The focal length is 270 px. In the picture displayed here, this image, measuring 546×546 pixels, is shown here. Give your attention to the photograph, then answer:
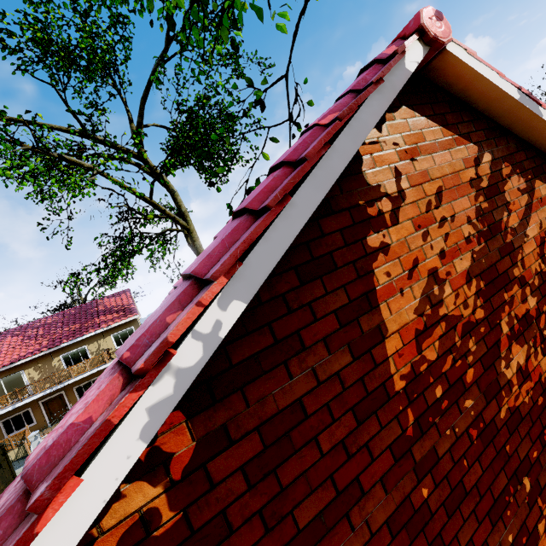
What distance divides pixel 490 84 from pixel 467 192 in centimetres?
112

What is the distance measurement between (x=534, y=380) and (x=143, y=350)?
3.60m

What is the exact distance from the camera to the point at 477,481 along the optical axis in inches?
85.4

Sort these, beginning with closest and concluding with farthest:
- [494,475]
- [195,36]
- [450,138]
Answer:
[494,475], [450,138], [195,36]

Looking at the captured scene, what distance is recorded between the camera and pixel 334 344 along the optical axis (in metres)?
1.83

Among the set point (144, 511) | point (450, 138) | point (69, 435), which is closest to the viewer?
point (69, 435)

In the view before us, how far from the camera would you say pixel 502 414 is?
2432 mm

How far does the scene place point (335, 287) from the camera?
1905 millimetres

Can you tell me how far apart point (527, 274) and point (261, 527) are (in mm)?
3513

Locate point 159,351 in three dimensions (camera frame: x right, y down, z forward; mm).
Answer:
(-462, 319, 1115)

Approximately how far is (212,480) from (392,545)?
53.0 inches

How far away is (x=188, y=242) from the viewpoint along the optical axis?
25406 millimetres

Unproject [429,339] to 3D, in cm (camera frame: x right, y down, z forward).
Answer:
(126, 54, 220)

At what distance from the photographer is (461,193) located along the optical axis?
8.93ft

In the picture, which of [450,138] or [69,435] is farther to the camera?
[450,138]

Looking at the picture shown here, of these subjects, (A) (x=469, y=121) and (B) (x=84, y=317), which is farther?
(B) (x=84, y=317)

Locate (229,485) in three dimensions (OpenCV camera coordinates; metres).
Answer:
(-0.22, 1.10, 1.42)

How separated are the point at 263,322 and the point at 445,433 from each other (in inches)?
68.9

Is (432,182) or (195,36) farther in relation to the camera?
(195,36)

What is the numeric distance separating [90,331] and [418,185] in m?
28.4

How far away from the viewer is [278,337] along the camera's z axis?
5.47 feet

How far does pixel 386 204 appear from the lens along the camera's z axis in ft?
7.39

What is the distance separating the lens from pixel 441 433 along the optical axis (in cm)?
209
